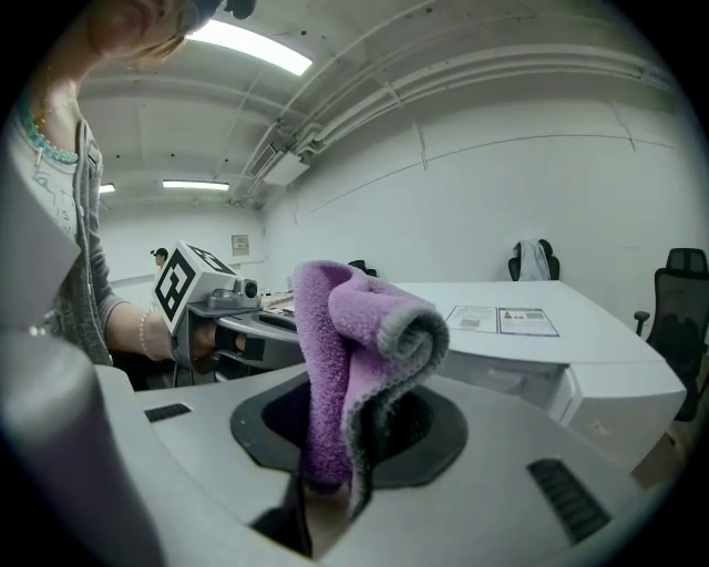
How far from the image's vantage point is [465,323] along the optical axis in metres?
0.128

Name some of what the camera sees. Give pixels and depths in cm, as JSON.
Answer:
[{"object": "purple cloth", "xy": [356, 366], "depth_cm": 7.5}]

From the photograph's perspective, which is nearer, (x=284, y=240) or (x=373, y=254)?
(x=373, y=254)

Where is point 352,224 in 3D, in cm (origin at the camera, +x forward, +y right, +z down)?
(235.4, -2.2, -82.8)

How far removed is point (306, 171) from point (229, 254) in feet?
9.017

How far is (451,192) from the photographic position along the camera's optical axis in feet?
4.872

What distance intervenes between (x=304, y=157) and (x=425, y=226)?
7.546 ft

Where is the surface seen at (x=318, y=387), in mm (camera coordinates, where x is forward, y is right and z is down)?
(75, -18, 53)

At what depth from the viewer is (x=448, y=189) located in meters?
1.502

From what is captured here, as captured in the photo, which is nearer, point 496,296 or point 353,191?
point 496,296

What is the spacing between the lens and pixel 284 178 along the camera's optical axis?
2.828 m

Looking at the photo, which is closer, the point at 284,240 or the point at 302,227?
the point at 302,227

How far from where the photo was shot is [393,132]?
1.725 meters

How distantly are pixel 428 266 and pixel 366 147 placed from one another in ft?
6.124

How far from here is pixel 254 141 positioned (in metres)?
2.143

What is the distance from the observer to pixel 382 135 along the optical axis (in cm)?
182.4

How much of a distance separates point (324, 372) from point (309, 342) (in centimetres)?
1.7

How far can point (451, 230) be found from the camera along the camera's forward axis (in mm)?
1555
